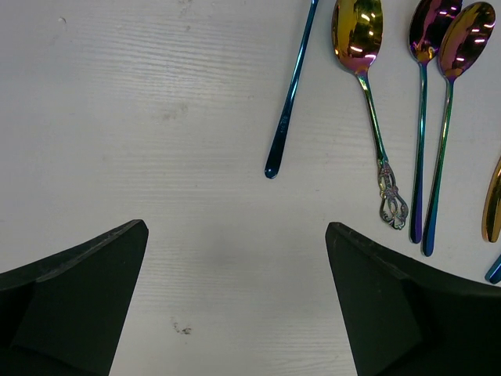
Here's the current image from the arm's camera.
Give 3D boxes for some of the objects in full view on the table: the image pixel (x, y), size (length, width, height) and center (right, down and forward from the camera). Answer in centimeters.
1. iridescent metal spoon: [466, 38]; [20.1, 2.9, 2.7]; [16.6, -3.8, 25.3] cm

